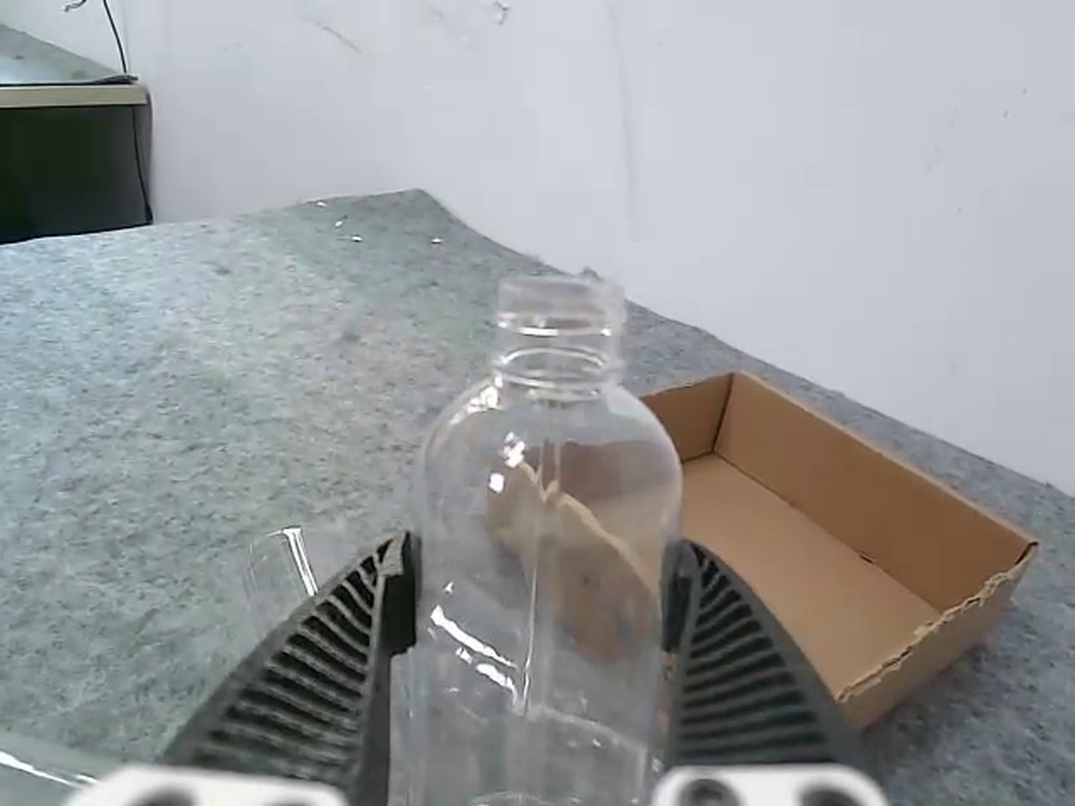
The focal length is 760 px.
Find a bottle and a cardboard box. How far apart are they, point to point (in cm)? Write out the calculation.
Bottle: at (576, 553), depth ≈ 12.3 cm
Cardboard box: at (879, 566), depth ≈ 36.2 cm
Offset across the image ≈ 16.0 cm
Depth offset = 36.2 - 12.3 = 23.9 cm
Distance = sqrt(offset across the image^2 + depth offset^2) = sqrt(16.0^2 + 23.9^2) = 28.8 cm
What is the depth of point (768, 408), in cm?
40.0
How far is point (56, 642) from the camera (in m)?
0.27
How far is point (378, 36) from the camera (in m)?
0.74
